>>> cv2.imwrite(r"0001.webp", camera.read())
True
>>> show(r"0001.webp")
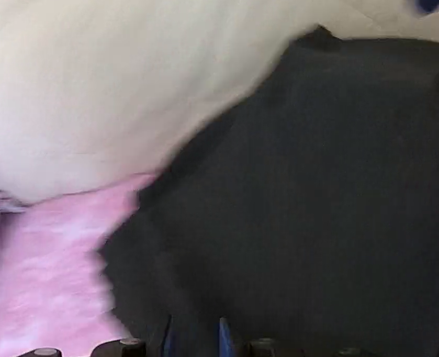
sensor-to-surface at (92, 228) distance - 587 millimeters
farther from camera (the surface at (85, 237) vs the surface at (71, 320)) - the surface at (85, 237)
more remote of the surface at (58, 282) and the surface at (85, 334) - the surface at (58, 282)
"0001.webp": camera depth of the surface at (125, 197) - 567 millimeters
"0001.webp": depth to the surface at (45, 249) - 616 millimeters
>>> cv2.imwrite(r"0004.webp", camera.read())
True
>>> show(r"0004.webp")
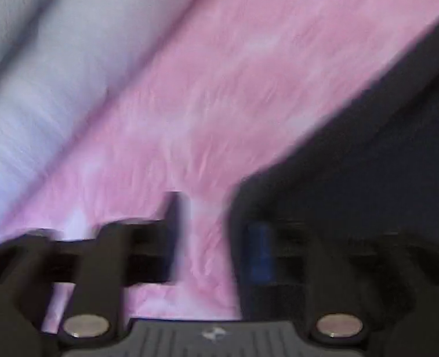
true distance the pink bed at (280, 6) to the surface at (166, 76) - 194 millimeters
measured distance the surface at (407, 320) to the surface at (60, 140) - 531 millimeters
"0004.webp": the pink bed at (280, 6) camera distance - 586 millimeters
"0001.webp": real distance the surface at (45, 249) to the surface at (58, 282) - 78 millimeters
